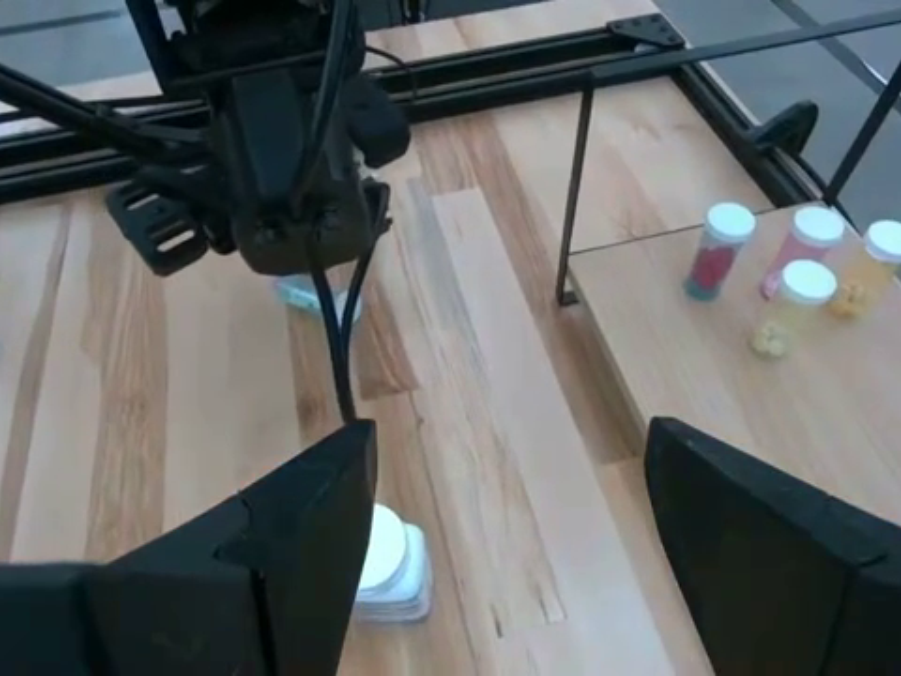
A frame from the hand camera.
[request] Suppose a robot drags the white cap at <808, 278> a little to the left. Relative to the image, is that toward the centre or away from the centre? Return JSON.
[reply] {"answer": "toward the centre"}
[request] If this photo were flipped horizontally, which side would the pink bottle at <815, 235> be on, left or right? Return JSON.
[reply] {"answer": "left"}
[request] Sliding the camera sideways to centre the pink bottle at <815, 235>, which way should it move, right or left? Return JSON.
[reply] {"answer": "right"}
